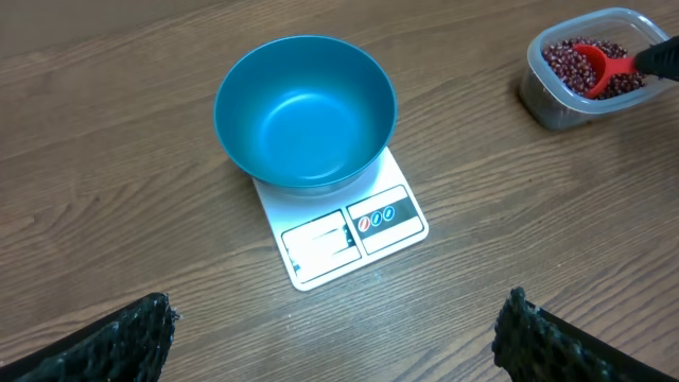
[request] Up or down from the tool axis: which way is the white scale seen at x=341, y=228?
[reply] down
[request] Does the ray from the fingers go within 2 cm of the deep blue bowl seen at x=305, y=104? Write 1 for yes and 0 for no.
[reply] 0
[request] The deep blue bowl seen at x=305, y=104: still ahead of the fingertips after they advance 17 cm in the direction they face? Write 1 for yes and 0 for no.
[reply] 1
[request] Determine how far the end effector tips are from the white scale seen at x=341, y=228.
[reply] 26.1 cm
